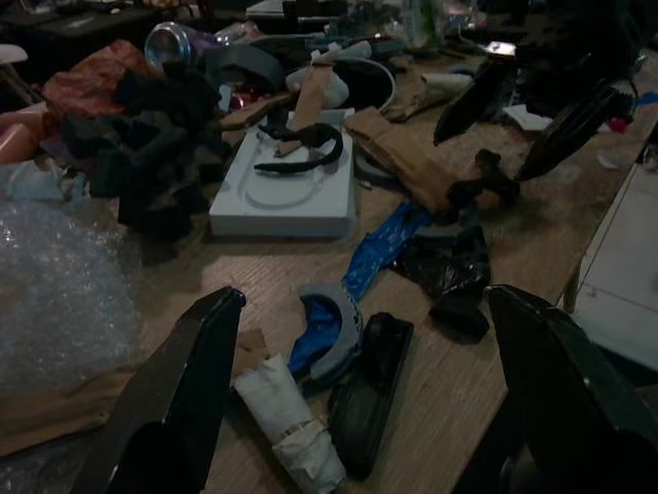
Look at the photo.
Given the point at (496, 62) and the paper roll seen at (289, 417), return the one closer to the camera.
The paper roll seen at (289, 417) is closest.

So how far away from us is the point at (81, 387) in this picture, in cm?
Depth: 20.4cm.

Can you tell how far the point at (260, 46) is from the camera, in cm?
53.7cm.

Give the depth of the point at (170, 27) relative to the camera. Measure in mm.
Somewhere near 500mm.

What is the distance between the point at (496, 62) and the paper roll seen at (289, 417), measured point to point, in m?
Roughly 0.284m in a straight line.

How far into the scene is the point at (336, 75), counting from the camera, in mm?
Approximately 461mm.

